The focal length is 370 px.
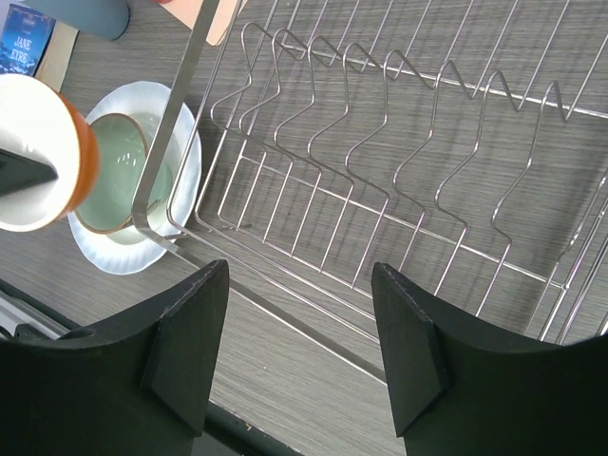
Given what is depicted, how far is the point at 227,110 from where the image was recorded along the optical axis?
39.2cm

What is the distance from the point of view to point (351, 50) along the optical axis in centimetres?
33.6

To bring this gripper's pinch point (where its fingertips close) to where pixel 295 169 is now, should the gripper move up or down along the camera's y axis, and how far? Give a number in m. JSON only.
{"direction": "up", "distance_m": 0.073}

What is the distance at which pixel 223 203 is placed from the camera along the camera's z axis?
0.383 metres

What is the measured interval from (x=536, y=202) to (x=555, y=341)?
0.096 metres

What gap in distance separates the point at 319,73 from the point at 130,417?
0.336 meters

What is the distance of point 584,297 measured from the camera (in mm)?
248

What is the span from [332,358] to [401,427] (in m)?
0.224

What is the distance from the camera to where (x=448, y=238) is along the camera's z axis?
28.7cm

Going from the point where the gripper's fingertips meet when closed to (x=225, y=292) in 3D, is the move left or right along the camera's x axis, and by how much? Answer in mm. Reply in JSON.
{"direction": "left", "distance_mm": 28}

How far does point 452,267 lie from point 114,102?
15.43 inches

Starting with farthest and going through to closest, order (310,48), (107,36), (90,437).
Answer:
(107,36), (310,48), (90,437)

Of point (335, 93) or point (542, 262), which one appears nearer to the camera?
point (542, 262)

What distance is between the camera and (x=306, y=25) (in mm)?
359

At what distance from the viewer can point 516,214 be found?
269 millimetres

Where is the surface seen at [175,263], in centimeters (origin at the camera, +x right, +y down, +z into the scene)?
(-14.3, 4.0, 40.7)

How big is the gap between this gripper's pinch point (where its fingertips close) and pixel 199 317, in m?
0.050

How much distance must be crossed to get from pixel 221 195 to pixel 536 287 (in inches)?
11.40

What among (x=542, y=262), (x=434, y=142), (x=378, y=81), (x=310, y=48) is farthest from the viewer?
(x=310, y=48)

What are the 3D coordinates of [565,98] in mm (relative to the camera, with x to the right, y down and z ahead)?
(185, -92, 261)

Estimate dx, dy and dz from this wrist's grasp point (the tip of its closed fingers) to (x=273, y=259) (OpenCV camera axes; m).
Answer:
(-0.028, 0.013, 0.205)

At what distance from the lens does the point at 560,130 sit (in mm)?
261

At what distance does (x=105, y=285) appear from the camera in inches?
17.87

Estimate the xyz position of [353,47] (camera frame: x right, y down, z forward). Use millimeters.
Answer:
(44, -163, 335)

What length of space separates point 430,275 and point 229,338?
0.204 metres

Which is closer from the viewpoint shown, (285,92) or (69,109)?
(69,109)

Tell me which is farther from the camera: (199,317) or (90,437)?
(199,317)
